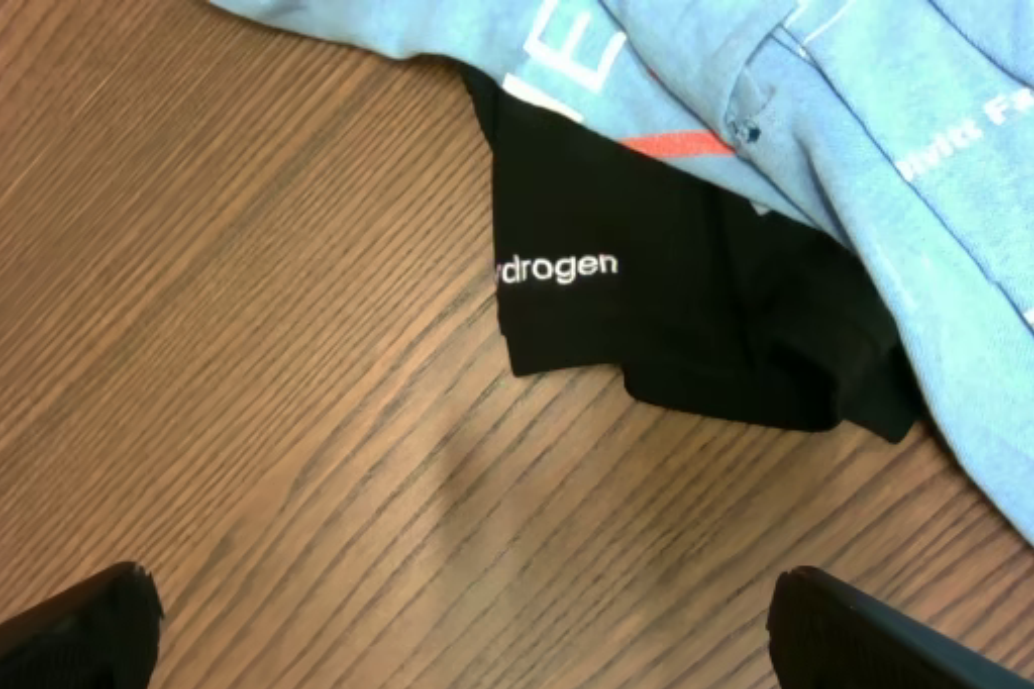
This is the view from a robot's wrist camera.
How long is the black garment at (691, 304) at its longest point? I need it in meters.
0.149 m
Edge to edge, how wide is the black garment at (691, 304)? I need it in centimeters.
7.0 cm
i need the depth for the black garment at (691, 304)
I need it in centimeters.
21.4 cm
